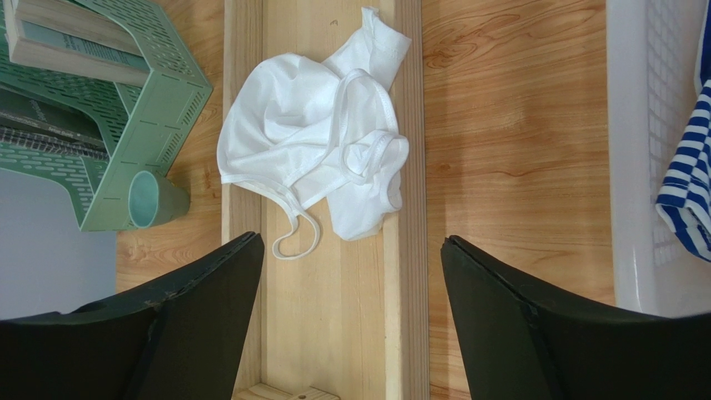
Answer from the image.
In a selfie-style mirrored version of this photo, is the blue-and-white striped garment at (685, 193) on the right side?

no

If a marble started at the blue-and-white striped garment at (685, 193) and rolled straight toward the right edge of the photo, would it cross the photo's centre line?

no

